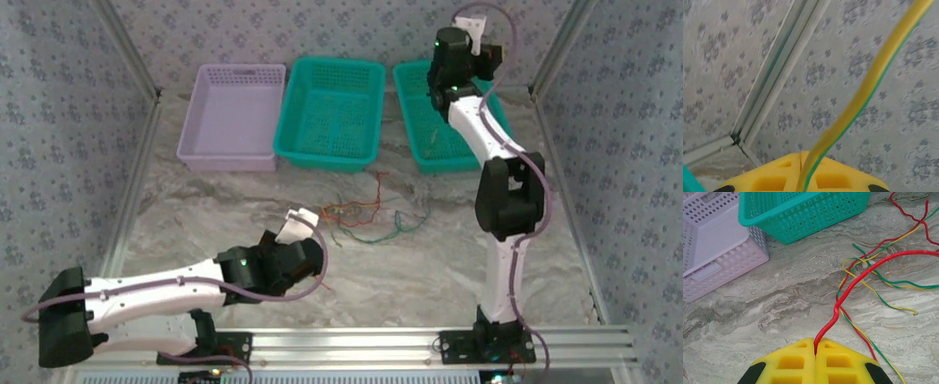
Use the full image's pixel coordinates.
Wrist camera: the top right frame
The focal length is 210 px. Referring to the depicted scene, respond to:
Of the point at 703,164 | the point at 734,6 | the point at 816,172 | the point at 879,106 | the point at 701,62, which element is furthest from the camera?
the point at 703,164

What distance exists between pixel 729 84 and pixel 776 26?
133 mm

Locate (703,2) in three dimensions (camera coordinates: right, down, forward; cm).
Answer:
(-12.3, -10.7, 22.6)

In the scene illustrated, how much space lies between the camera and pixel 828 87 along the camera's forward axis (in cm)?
38.4

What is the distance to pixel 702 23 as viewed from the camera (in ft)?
0.80

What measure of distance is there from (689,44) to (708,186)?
9.88 inches

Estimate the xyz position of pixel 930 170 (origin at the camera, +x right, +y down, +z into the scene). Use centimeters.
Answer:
(17.7, 11.0, 32.8)

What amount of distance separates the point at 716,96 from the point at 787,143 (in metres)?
0.18

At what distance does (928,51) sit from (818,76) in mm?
178

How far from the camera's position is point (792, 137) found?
1.478ft

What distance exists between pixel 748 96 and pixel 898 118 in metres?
0.29

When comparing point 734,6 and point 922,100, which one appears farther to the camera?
point 922,100

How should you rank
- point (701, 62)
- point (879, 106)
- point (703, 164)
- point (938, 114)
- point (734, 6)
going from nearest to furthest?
point (734, 6) < point (701, 62) < point (938, 114) < point (879, 106) < point (703, 164)

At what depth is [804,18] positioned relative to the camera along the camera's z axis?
0.35 meters

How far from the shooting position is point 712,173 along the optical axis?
1.263ft

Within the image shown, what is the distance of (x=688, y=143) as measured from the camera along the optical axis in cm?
39.3

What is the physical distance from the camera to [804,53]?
1.294ft

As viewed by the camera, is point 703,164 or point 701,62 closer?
point 701,62

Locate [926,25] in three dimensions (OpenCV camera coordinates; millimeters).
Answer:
(158, -96, 290)

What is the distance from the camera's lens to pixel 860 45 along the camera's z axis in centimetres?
33.9

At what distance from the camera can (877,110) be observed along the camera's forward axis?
1.143 ft

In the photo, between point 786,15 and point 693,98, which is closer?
point 693,98

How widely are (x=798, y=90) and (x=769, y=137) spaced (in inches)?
5.73
